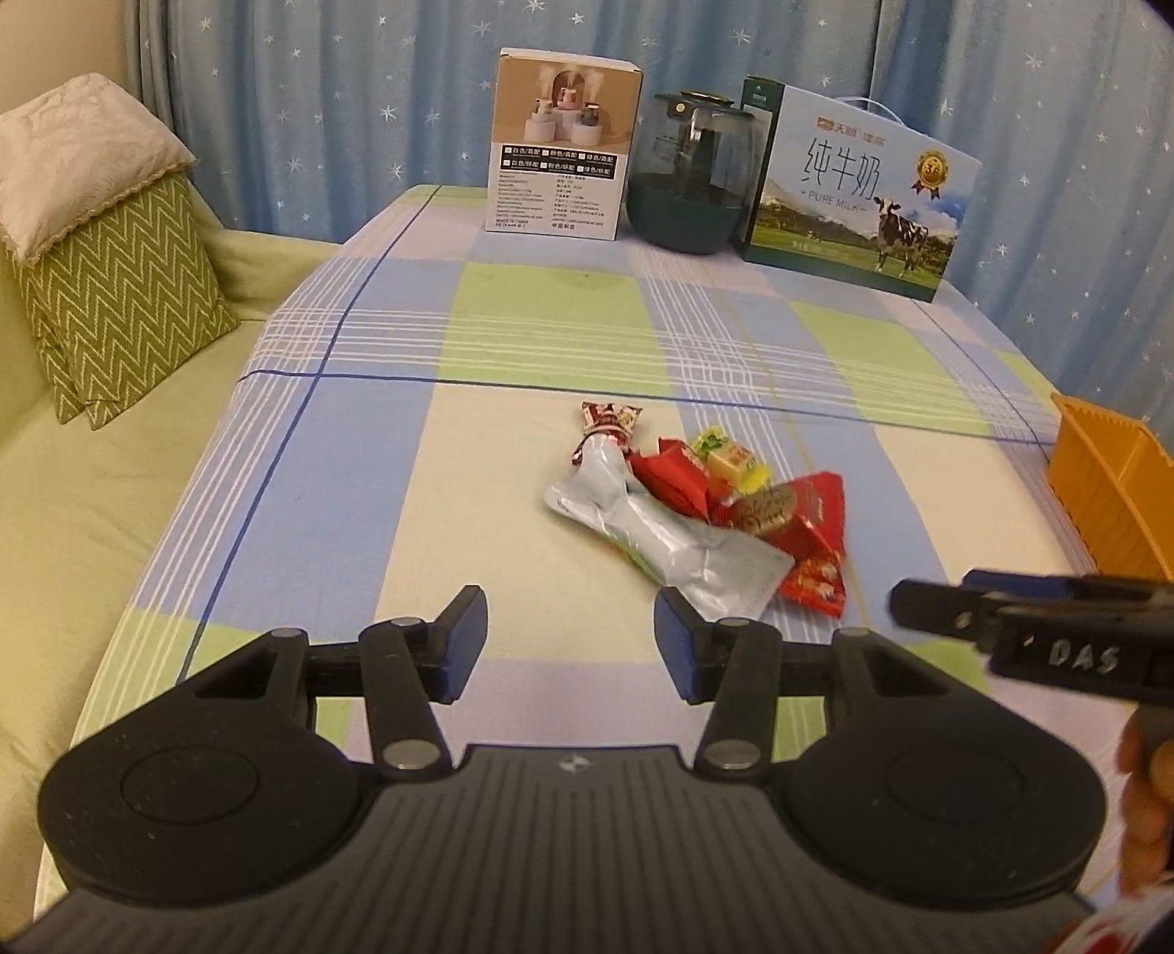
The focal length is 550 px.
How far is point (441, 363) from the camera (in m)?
0.34
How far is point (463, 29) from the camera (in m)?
0.67
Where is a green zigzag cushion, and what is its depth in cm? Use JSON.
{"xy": [122, 294], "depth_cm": 67.7}
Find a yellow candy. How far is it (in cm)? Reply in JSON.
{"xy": [734, 459], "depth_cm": 28.8}
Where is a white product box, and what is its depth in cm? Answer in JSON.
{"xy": [562, 144], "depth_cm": 45.8}
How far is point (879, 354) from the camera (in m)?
0.43
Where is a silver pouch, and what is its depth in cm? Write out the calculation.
Pixel: (665, 540)
Opposite edges: (567, 474), (770, 602)
Size in pixels = √((770 - 567)² + (602 - 474)²) = 240 px
Real size ≈ 11.0 cm
Distance = focal length · real size / size in pixels = 550 · 11.0 / 240 = 25.2 cm
